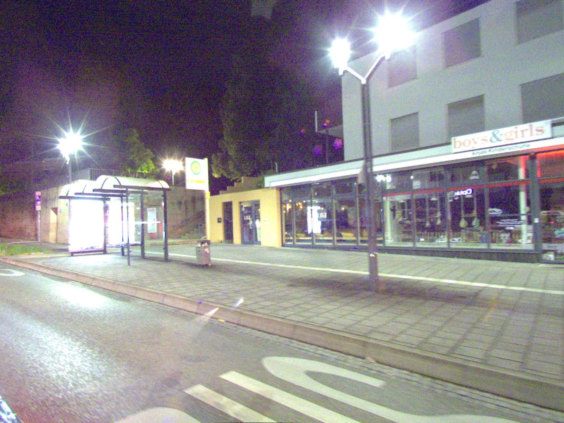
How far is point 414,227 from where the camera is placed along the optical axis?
1223cm

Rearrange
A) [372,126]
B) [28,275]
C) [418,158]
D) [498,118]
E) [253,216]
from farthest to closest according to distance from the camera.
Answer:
[253,216] → [498,118] → [418,158] → [28,275] → [372,126]

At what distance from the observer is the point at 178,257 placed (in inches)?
523

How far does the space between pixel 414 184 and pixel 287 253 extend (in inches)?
204

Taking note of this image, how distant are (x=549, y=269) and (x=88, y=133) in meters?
47.2

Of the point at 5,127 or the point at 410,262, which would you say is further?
the point at 5,127

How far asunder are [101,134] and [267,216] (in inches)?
1389

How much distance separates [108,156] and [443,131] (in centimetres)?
2688

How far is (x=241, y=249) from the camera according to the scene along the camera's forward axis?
1618 centimetres

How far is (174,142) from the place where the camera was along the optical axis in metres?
58.3

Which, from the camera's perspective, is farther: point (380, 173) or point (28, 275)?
point (380, 173)

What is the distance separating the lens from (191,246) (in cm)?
1761

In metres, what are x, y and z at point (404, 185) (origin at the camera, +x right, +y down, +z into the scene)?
(4.78, -0.98, 14.10)

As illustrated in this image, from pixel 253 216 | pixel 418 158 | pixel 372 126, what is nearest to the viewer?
pixel 372 126

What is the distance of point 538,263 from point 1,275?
14.6 m

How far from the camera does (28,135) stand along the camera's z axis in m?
50.2

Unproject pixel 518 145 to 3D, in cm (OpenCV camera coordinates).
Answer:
(627, -170, 978)

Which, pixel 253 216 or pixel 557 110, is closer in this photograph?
pixel 557 110

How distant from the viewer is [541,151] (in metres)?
9.89

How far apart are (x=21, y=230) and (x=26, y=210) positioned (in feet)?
4.95

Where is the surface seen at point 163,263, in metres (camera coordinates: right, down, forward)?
(-3.89, 1.65, 11.29)

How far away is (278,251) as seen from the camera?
1470 centimetres

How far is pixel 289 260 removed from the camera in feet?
38.4
